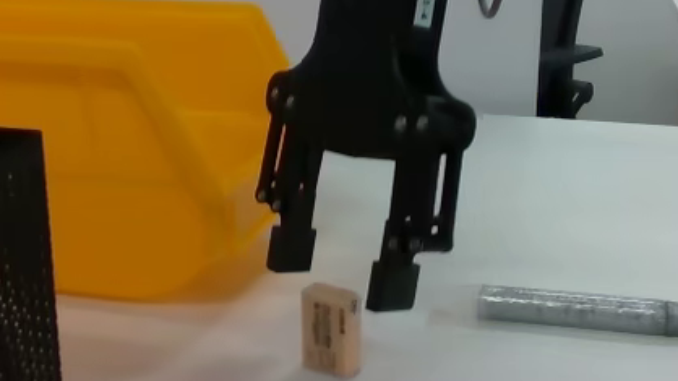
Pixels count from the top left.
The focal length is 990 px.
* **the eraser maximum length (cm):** 3.6
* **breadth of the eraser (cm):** 2.3
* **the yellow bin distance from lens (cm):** 41.7
